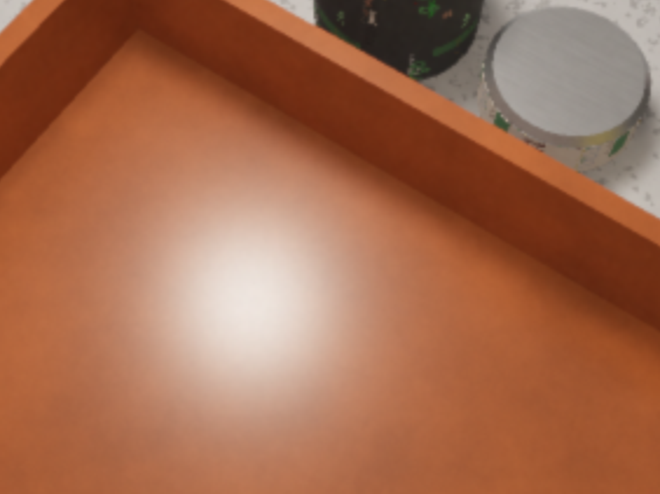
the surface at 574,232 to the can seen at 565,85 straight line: 3.5in
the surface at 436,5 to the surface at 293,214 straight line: 4.8in
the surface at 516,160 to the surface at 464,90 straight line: 4.5in
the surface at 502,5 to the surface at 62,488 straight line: 13.3in
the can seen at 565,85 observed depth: 23.6in
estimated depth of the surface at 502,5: 26.1in
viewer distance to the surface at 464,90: 25.1in
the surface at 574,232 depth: 21.7in
